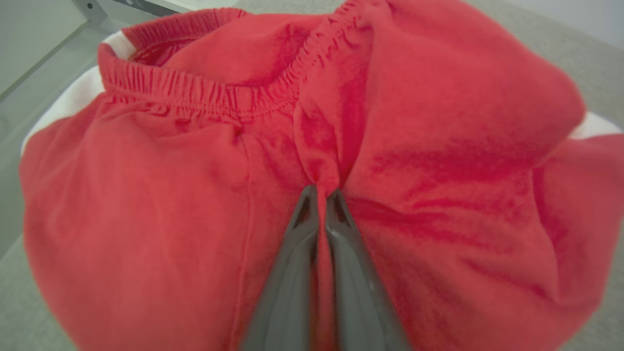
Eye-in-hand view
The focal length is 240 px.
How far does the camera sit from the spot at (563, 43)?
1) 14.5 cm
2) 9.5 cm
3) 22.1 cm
1)
